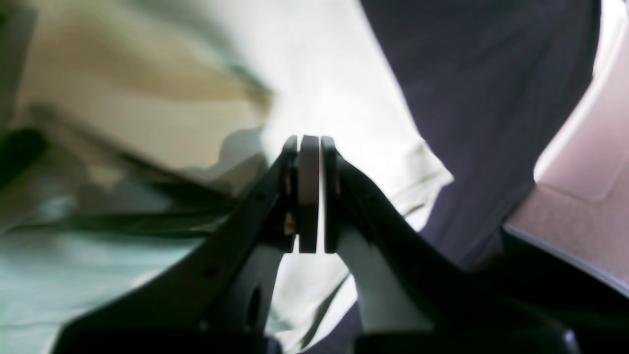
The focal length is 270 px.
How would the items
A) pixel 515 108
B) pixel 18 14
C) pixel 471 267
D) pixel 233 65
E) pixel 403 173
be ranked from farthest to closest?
1. pixel 471 267
2. pixel 515 108
3. pixel 403 173
4. pixel 233 65
5. pixel 18 14

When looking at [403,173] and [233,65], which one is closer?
[233,65]

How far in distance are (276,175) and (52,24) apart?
8.8cm

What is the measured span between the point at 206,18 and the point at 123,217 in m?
0.095

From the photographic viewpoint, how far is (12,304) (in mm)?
112

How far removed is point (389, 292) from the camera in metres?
0.062

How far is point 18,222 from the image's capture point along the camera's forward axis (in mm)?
103

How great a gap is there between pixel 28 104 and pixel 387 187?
0.218 metres

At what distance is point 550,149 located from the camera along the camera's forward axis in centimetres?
47.6

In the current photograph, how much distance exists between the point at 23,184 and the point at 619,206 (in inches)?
27.50

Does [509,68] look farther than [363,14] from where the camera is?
Yes

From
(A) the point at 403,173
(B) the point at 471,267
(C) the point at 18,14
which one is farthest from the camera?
(B) the point at 471,267

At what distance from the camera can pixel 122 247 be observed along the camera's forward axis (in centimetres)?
12.8

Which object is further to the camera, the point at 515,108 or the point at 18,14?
the point at 515,108

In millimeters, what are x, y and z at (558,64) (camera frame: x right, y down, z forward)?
(319, -148, 348)

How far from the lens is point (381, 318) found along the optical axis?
0.070 metres

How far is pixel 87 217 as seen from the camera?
115 mm

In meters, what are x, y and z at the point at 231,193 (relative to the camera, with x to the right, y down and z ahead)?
(-0.047, 0.009, 0.150)

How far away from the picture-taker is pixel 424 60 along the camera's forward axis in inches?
7.73

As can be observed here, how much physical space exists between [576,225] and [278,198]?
0.572 meters

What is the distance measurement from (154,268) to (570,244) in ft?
1.896

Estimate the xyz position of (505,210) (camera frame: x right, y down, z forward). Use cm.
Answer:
(33.8, 5.8, 47.5)

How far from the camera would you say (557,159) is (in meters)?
0.492
